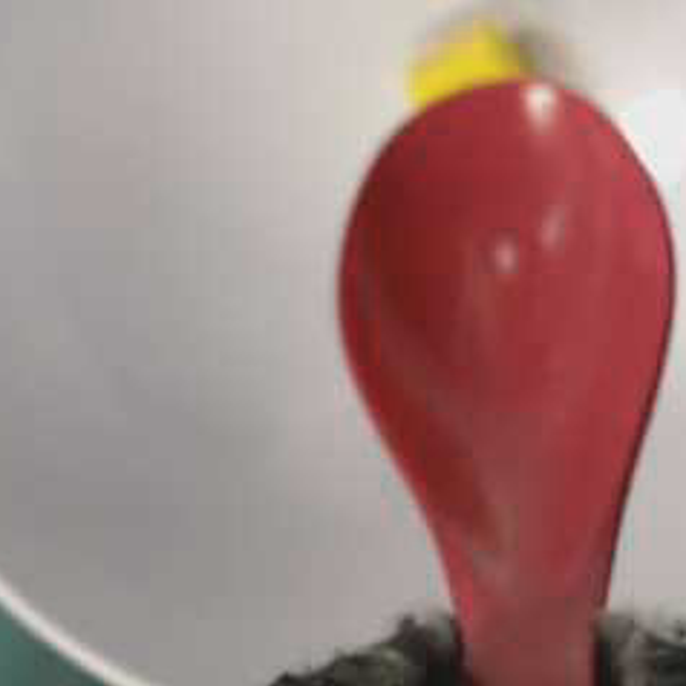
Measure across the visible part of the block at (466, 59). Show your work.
Actual span ~ 1.7 cm
Edge pixels: (410, 75), (524, 44)
Apparent span = sqrt((524 - 410)**2 + (75 - 44)**2) = 118 px
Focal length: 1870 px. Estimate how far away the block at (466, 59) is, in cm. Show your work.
Depth = focal length * actual span / apparent span = 1870 * 1.7 / 118 = 26.9 cm
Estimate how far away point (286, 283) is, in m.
0.272
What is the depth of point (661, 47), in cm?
25.9
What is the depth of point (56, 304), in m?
0.253
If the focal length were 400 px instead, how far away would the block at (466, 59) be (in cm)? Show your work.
Depth = focal length * actual span / apparent span = 400 * 1.7 / 118 = 5.8 cm
